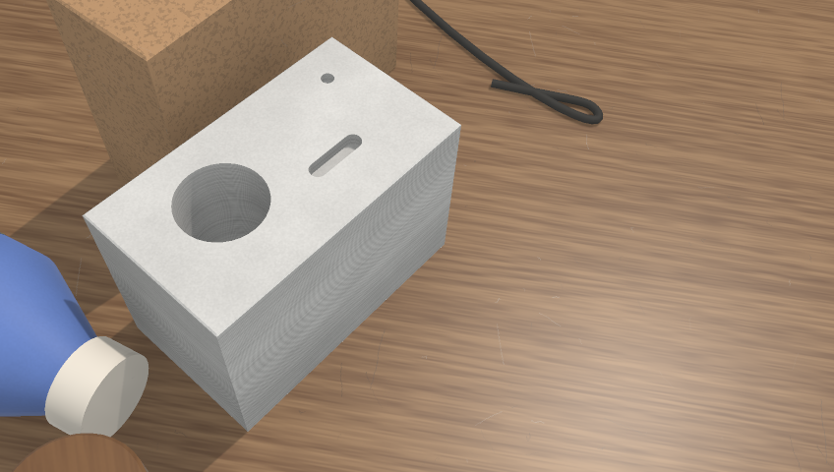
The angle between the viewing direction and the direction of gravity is 34°.
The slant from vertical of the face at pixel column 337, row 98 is 90°.
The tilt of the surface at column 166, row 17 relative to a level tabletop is 0°.
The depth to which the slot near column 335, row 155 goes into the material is 0.5 cm.
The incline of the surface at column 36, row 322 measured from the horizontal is 31°.
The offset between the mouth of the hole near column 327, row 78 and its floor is 0.3 cm.
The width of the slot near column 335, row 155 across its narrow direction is 0.6 cm.
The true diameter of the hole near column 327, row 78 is 0.5 cm.
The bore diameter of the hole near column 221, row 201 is 2.9 cm.
